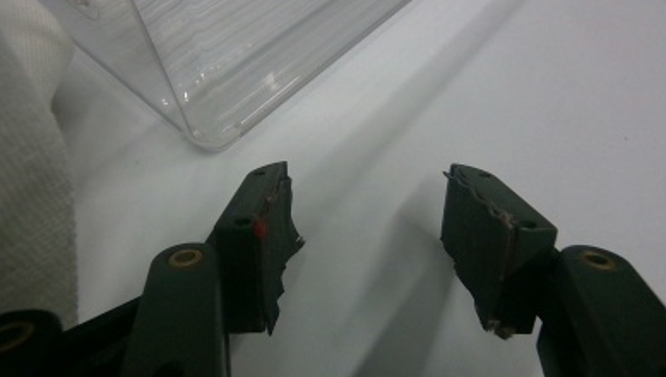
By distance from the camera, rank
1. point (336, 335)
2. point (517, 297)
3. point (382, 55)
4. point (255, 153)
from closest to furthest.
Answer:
point (517, 297), point (336, 335), point (255, 153), point (382, 55)

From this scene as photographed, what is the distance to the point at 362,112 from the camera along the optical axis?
0.130 meters

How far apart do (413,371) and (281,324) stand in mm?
34

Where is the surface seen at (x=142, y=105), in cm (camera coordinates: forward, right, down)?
(12.7, -6.6, -2.9)

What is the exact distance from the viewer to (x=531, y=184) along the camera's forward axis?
0.389 ft

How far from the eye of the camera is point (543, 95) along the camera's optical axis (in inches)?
5.48

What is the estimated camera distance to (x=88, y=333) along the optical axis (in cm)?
5.7

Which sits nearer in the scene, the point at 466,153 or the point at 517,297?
the point at 517,297

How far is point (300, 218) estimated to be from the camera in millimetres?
108

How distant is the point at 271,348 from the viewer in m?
0.091

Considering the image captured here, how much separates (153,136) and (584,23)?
185 mm

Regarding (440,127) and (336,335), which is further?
(440,127)

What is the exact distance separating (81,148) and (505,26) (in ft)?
0.560

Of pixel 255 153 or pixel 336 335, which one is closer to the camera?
pixel 336 335

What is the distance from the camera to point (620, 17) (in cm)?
16.6

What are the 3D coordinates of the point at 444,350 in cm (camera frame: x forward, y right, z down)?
(9.2, 2.8, 4.0)

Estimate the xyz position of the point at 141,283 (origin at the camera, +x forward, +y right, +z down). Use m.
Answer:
(0.097, -0.050, 0.025)

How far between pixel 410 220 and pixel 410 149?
0.026 metres

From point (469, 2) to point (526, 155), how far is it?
0.278ft

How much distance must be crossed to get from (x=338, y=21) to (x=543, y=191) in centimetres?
10.3

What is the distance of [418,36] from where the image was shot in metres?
0.152

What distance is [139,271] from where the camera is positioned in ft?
0.322

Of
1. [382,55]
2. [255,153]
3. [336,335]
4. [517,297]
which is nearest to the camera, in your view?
[517,297]
